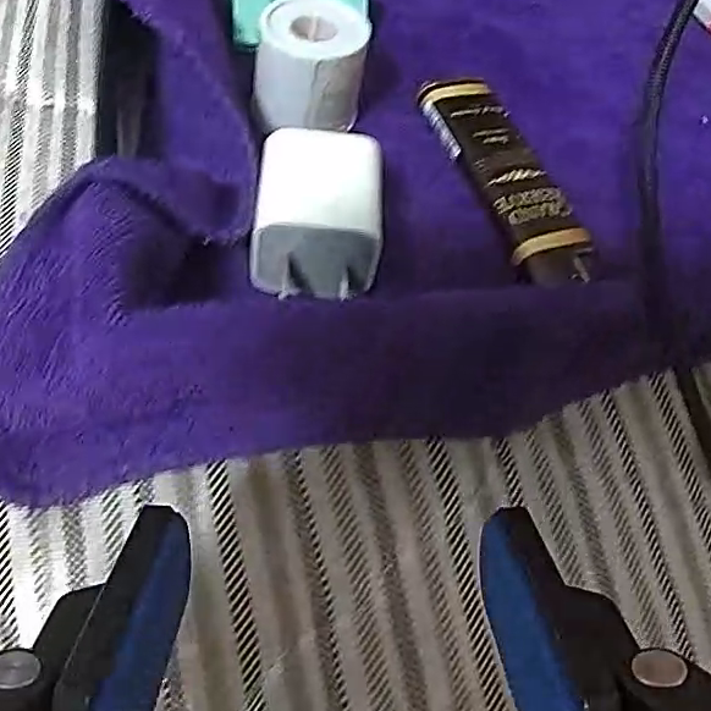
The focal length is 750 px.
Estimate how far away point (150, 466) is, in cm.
14.8
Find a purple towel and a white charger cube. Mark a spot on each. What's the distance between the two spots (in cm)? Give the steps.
Purple towel: at (126, 348), depth ≈ 12.5 cm
White charger cube: at (317, 221), depth ≈ 15.3 cm
Gap across the image ≈ 4.1 cm
Depth gap = 15.3 − 12.5 = 2.8 cm
Distance = √(gap across the image² + depth gap²) = √(4.1² + 2.8²) = 5.0 cm
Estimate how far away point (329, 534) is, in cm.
15.1
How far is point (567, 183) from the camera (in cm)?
20.5
